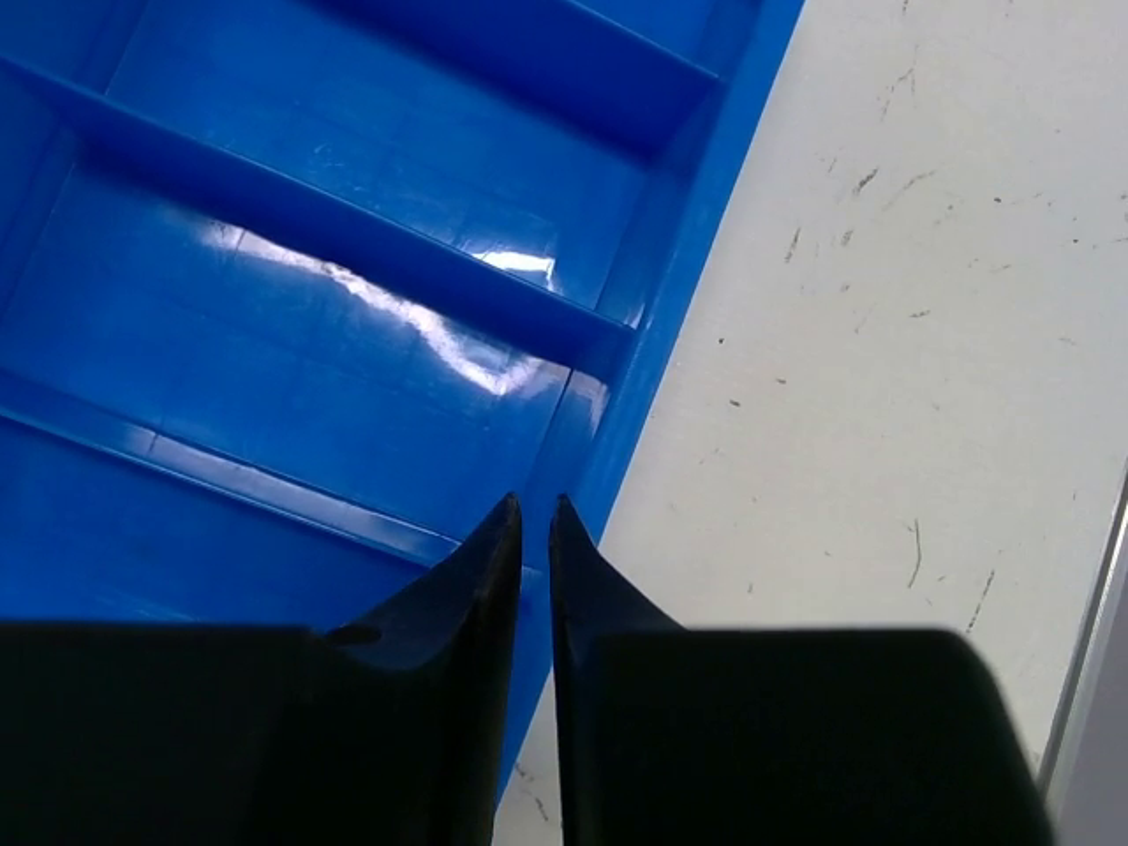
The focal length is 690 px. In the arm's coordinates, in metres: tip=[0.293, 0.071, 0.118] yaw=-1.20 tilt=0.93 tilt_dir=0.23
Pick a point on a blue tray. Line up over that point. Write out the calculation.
Blue tray: at (349, 263)
Where the gripper would land: (493, 487)
Gap right in the image ≈ -0.051 m
Gap up in the image ≈ 0.077 m
Image right, in the arm's axes = (cos(yaw), sin(yaw)) = (cos(-1.20), sin(-1.20)) = (0.362, -0.932)
Image up, in the arm's axes = (-sin(yaw), cos(yaw)) = (0.932, 0.362)
Move = gap right * image right + gap up * image up = -0.051 * (0.362, -0.932) + 0.077 * (0.932, 0.362) = (0.053, 0.075) m
Goal = tip + move = (0.293, 0.071) + (0.053, 0.075) = (0.346, 0.146) m
Length of the move = sqrt(0.053^2 + 0.075^2) = 0.092 m
Lined up before the move (within 0.02 m)? 0.092 >= 0.02, so no
